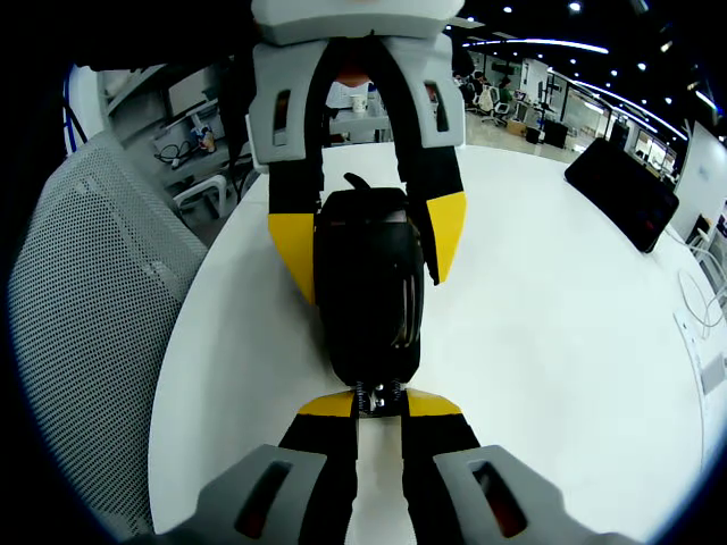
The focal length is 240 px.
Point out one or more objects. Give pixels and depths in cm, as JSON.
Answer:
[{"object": "hook", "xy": [379, 394], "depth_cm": 11.3}]

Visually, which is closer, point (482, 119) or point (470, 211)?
point (470, 211)

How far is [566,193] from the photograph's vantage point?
0.943 feet

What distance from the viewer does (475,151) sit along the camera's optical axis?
0.379 metres

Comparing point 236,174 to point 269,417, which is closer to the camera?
point 269,417

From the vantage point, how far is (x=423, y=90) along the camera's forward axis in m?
0.078

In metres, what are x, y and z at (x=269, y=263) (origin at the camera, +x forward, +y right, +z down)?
(0.198, -0.090, -0.014)

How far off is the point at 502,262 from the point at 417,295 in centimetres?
13.6

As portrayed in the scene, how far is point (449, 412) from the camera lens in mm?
76

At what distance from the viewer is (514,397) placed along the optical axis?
11.3 cm

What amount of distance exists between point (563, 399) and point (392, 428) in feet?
0.372

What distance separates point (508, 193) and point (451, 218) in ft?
0.771

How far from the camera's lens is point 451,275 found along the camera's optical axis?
17.9 cm

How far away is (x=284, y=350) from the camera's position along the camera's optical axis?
0.144 m

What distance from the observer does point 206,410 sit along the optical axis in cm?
11.2

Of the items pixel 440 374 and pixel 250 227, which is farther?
pixel 250 227

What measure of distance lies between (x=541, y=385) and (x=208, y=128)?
1.267m

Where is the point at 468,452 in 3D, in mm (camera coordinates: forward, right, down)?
(52, 28, 50)
